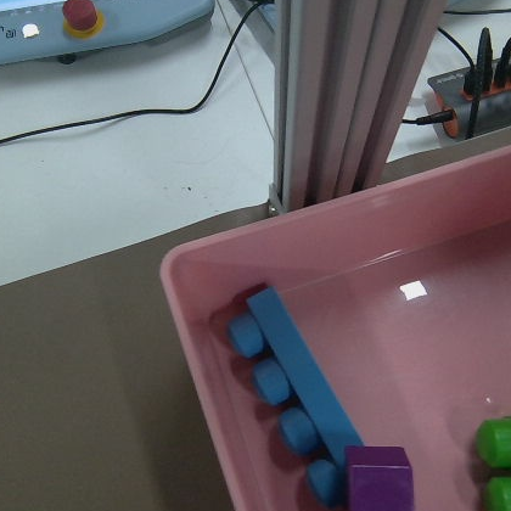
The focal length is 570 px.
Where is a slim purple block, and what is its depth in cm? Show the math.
Position in the image: (381, 503)
Endpoints: (348, 503), (412, 500)
Apparent size = sqrt((412 - 348)**2 + (503 - 500)**2) = 64 px
Real size ~ 3.1 cm
Depth = focal length * real size / apparent size = 570 * 3.1 / 64 = 27.6 cm
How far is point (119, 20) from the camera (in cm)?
53.9
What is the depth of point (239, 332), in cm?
33.8
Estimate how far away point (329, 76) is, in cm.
24.0
